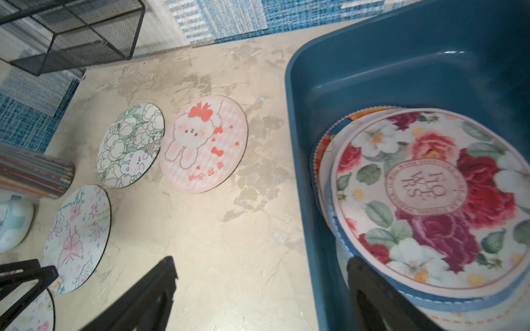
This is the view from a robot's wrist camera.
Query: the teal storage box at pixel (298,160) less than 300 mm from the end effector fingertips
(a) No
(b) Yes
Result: (b)
